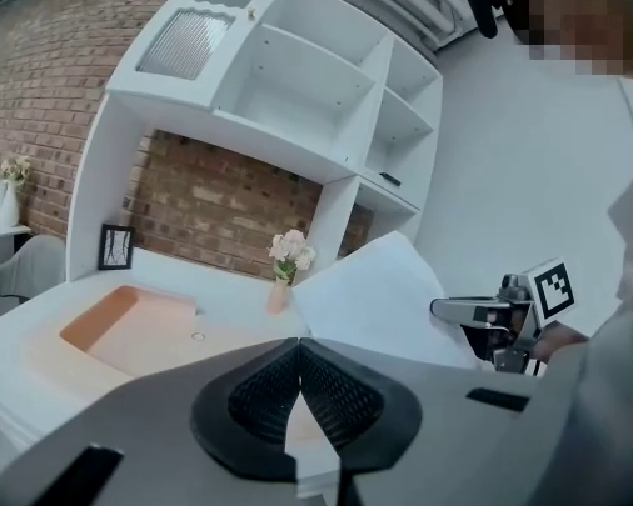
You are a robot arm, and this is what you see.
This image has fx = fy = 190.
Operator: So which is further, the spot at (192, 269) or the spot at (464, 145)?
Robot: the spot at (464, 145)
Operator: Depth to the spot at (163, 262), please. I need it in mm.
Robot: about 551 mm
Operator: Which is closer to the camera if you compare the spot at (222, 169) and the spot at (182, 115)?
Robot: the spot at (182, 115)
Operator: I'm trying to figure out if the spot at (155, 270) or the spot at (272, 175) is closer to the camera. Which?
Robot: the spot at (155, 270)
